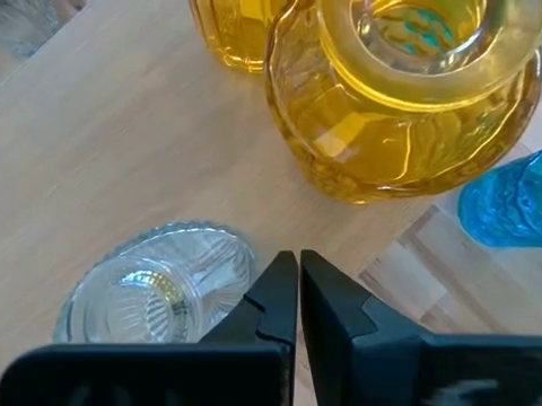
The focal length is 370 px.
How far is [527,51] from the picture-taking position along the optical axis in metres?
0.076

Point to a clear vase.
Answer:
(159, 296)

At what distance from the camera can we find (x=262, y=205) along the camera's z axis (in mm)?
174

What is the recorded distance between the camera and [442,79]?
7.5 centimetres

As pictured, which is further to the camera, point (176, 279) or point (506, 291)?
point (506, 291)

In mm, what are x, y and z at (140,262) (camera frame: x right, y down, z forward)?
(-36, 17, 101)

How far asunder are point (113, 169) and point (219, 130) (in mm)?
57

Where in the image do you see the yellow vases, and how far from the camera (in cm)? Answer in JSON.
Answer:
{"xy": [408, 96], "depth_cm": 7.5}

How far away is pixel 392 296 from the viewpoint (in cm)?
30.3

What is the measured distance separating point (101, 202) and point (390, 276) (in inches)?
9.04

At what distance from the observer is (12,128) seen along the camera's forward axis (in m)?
0.189

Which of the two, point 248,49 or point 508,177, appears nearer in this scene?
point 248,49

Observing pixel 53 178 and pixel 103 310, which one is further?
pixel 53 178

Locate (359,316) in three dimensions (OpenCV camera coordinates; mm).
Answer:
(16, 20, 66)

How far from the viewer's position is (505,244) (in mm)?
281

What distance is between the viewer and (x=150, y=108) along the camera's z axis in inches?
7.27

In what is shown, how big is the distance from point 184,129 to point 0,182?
101 millimetres

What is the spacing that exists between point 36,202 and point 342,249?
0.507 ft

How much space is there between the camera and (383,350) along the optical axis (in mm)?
50
